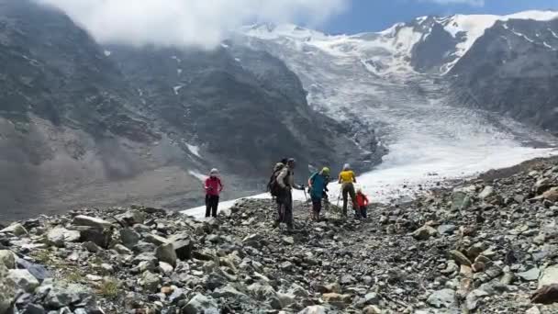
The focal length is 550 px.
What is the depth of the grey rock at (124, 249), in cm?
885.2
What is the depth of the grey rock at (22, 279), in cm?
586.3
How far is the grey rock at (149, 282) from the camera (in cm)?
732.6
